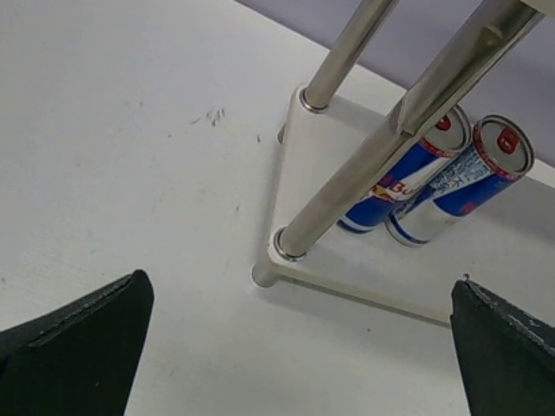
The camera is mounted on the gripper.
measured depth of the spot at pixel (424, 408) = 472 millimetres.
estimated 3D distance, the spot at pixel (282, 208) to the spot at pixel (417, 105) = 188 millimetres.
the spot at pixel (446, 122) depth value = 368 millimetres.
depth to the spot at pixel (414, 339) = 502 millimetres.
